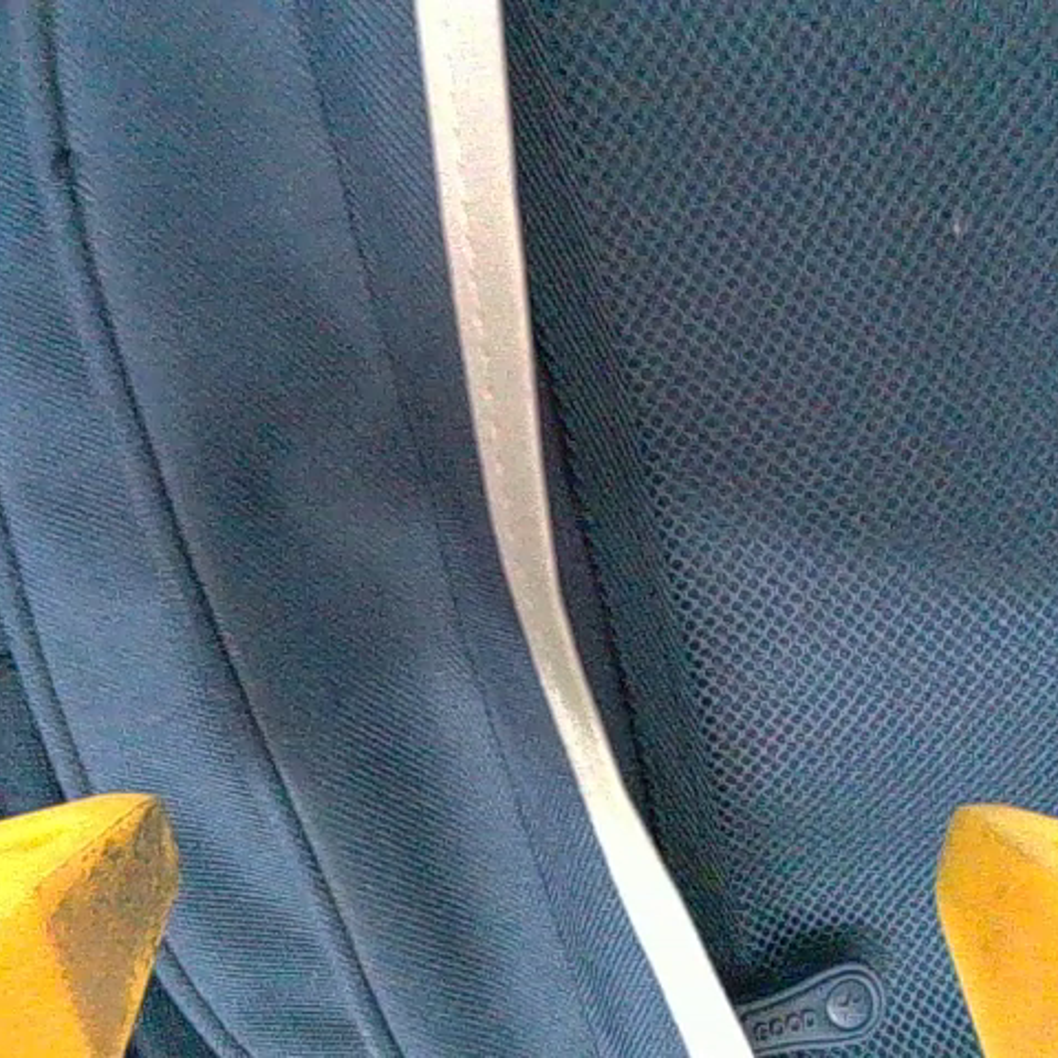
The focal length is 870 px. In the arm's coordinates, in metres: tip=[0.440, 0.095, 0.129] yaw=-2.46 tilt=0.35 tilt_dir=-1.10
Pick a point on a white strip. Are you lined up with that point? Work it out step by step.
White strip: at (463, 38)
Going straight down, the gripper lands at: (545, 773)
Error right in the image ≈ -0.010 m
Error up in the image ≈ 0.086 m
Image right, in the arm's axes = (cos(yaw), sin(yaw)) = (cos(-2.46), sin(-2.46)) = (-0.777, -0.630)
Image up, in the arm's axes = (-sin(yaw), cos(yaw)) = (0.630, -0.777)
Move = error right · image right + error up · image up = -0.010 · (-0.777, -0.630) + 0.086 · (0.630, -0.777) = (0.062, -0.061) m
Goal = tip + move = (0.440, 0.095) + (0.062, -0.061) = (0.502, 0.034) m
Length of the move = √(0.062² + (-0.061)²) = 0.087 m
Lined up (within 0.02 m)? 0.087 ≥ 0.02, so no
